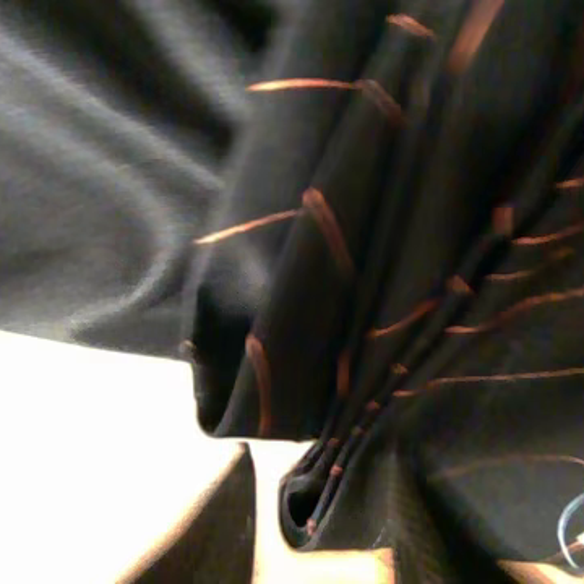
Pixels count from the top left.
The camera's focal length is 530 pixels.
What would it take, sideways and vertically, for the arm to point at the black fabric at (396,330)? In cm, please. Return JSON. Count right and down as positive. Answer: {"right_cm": 1, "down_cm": -3}
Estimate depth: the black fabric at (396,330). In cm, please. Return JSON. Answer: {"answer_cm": 8}
